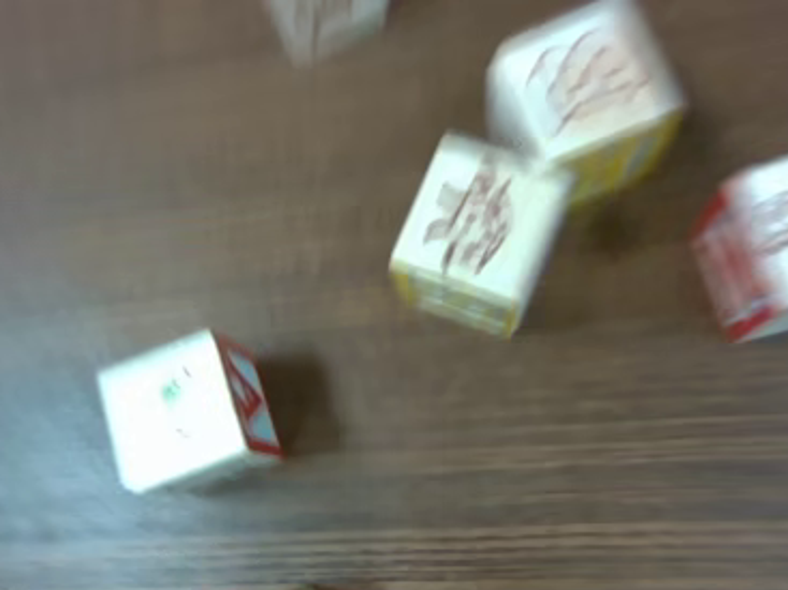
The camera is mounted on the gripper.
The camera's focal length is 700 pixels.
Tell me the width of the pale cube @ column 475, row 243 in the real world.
Approx. 0.03 meters.
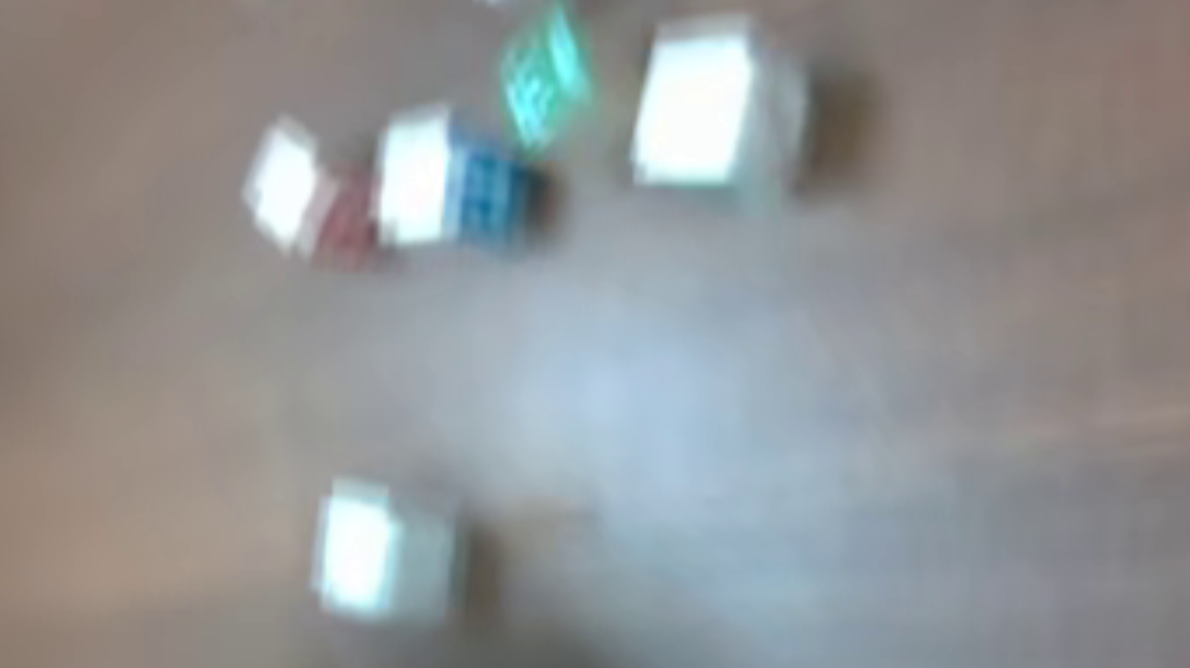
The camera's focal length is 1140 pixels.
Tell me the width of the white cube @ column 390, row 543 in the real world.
Approx. 0.04 meters.
